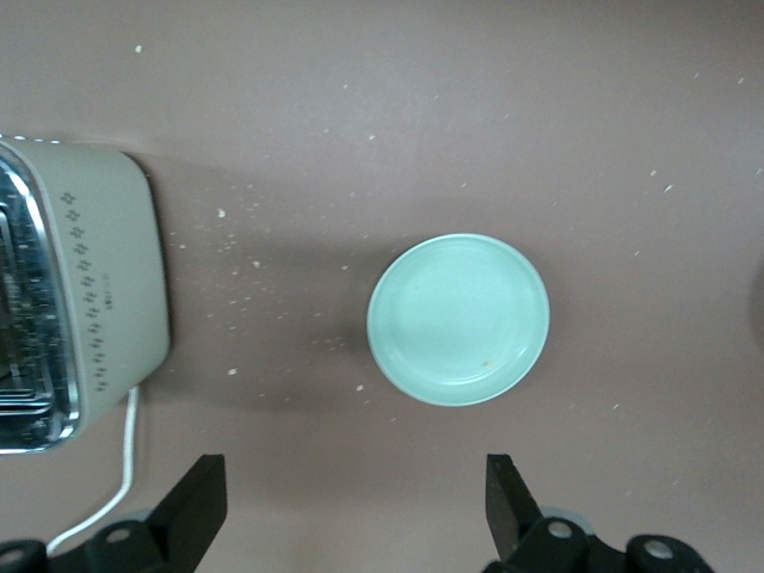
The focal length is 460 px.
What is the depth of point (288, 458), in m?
0.58
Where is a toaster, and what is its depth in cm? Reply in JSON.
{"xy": [84, 297], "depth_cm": 36.4}
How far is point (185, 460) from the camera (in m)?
0.57
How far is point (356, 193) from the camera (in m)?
0.50
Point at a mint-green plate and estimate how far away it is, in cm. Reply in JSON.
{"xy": [457, 321], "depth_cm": 52.9}
